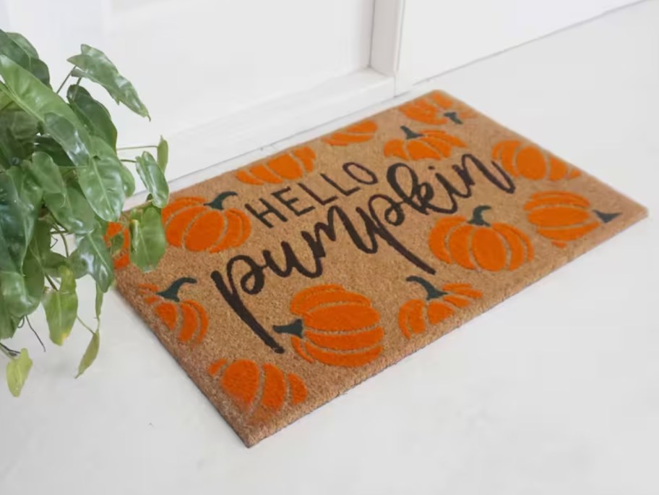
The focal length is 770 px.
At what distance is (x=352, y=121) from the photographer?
1850 mm

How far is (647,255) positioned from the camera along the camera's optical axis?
152 centimetres

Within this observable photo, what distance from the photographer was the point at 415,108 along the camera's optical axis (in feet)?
6.19

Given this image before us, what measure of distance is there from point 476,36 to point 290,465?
1.34 m

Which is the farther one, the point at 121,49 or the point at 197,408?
the point at 121,49

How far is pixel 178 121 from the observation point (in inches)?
65.4

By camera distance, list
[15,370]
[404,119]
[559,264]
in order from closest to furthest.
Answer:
[15,370] → [559,264] → [404,119]

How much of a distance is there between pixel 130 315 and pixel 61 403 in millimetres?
209

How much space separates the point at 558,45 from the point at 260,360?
143 centimetres

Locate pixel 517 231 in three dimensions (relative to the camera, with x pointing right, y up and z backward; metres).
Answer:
(0.37, 0.03, -1.54)

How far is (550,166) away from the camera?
1712mm

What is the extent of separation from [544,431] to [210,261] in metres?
0.66

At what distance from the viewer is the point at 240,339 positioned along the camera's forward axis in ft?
4.28

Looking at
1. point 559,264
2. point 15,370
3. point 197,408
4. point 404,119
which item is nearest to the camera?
point 15,370

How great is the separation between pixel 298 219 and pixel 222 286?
0.23 metres

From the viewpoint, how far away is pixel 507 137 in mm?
1799

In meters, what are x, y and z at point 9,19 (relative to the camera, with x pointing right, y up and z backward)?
(-0.53, 0.37, -1.27)

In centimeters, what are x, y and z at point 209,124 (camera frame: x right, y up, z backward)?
(-26, 27, -170)

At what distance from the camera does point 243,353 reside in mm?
1279

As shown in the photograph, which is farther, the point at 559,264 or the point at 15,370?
the point at 559,264

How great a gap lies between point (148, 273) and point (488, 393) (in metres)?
0.64

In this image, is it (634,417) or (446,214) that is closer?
(634,417)

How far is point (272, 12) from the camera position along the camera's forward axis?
1689 mm
